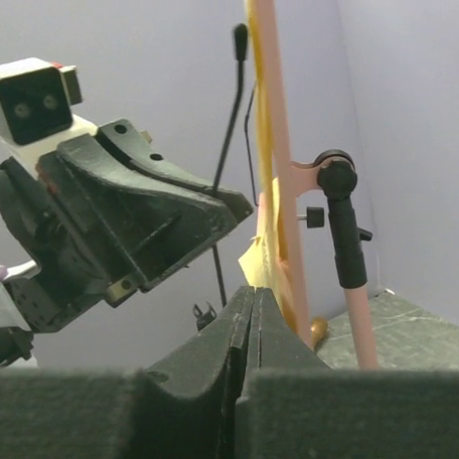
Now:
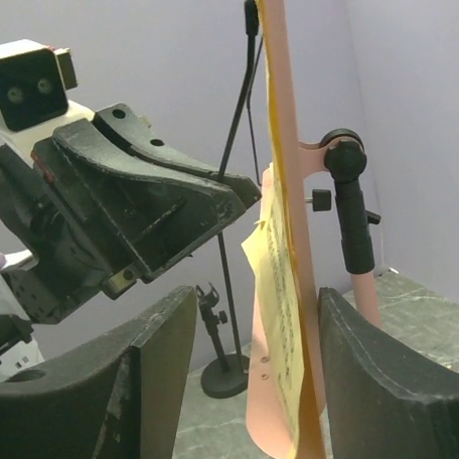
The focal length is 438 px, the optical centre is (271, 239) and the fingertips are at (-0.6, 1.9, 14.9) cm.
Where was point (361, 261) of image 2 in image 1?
[354, 276]
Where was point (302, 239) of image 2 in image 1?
[294, 254]
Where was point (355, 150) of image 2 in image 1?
[346, 169]
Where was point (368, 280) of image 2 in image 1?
[366, 295]
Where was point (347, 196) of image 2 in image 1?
[339, 213]
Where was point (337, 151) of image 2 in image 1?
[329, 170]
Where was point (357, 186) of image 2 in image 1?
[349, 204]
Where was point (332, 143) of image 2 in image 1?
[325, 163]
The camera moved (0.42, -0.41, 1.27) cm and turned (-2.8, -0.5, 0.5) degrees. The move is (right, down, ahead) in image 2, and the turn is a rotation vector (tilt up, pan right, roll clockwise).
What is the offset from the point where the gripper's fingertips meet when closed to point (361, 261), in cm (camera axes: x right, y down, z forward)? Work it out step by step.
Match in image 1: (354, 276)
Lens distortion: small
With the camera's turn undone = (354, 276) rotated by (2.8, 0.5, -0.5) degrees = (358, 254)
Disparity in y = 254 - 261 = -7 px, too small to triangulate
Estimated depth ≈ 34.0 cm
Right of the camera = (x - centre x) · depth / focal length = (361 - 271) · 34.0 / 438 = 7.0 cm
Down from the camera = (y - centre y) · depth / focal length = (261 - 239) · 34.0 / 438 = 1.7 cm
Offset = (right, down, depth) - fingertips = (7.0, 1.7, 34.0) - (-0.6, 1.9, 14.9) = (7.6, -0.2, 19.1) cm
Between the fingers? no
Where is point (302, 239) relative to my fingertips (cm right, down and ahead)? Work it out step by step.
Match in image 1: (294, 254)
Lens distortion: small
With the camera's turn undone = (294, 254) rotated by (2.8, 0.5, -0.5) degrees = (298, 232)
Disparity in y = 232 - 239 = -7 px, too small to triangulate
Estimated depth ≈ 13.8 cm
Right of the camera = (x - centre x) · depth / focal length = (302 - 271) · 13.8 / 438 = 1.0 cm
Down from the camera = (y - centre y) · depth / focal length = (239 - 239) · 13.8 / 438 = 0.0 cm
Offset = (right, down, depth) - fingertips = (1.0, 0.0, 13.8) - (-0.6, 1.9, 14.9) = (1.6, -1.9, -1.1) cm
Between the fingers? no
